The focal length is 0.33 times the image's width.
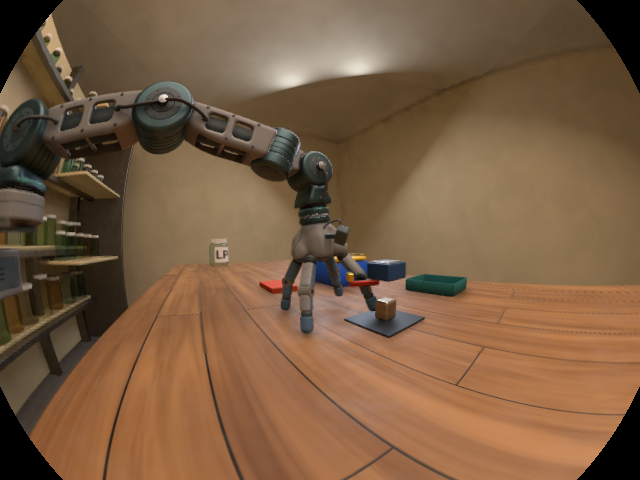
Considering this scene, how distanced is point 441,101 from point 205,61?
2.866m

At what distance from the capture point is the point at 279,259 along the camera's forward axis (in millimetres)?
3225

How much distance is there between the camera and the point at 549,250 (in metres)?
1.149

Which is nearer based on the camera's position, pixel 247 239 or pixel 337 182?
pixel 247 239

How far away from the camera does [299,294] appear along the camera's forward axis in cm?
32.8

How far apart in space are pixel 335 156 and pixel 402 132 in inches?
60.00

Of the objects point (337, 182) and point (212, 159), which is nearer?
point (212, 159)

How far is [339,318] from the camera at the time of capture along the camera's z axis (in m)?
0.387

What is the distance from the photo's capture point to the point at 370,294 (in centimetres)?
36.9

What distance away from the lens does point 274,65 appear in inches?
68.46

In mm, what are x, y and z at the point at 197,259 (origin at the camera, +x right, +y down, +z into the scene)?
(-1672, 266, 2556)

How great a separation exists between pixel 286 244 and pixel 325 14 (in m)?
3.047

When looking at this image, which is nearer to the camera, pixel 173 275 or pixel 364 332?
pixel 364 332

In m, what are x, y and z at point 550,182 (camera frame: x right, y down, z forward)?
(2.194, -0.547, 1.093)

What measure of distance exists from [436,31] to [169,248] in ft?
12.954

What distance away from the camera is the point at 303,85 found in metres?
2.142

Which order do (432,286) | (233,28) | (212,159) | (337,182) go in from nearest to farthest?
(432,286) → (233,28) → (212,159) → (337,182)

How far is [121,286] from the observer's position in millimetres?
1399

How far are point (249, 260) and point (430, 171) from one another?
2.763 meters

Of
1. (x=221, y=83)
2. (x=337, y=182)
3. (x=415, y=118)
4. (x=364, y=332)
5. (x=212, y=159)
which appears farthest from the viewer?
(x=337, y=182)

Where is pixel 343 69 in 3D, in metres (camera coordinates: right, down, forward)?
(0.266, -1.931, 1.850)

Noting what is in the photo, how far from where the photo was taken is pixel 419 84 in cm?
195.0

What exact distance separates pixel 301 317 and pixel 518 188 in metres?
2.383
